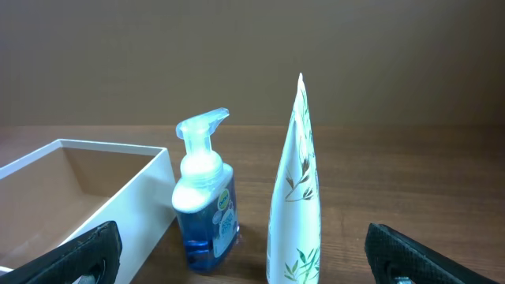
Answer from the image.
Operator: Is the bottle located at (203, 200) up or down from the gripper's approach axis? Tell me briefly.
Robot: It's down in the gripper's frame.
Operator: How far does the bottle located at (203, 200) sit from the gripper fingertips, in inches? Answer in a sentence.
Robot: The separation between the fingertips and the bottle located at (203, 200) measures 6.1in.
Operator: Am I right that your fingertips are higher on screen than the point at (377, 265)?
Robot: Yes.
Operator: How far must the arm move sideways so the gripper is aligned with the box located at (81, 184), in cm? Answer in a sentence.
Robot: The lateral move that lines the hand up with the box located at (81, 184) is 27.0cm left.
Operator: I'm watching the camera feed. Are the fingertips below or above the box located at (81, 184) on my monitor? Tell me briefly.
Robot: In the photo, the fingertips are below the box located at (81, 184).
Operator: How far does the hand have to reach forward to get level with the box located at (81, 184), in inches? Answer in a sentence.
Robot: The remaining forward travel before the fingers are even with the box located at (81, 184) is 10.4in.
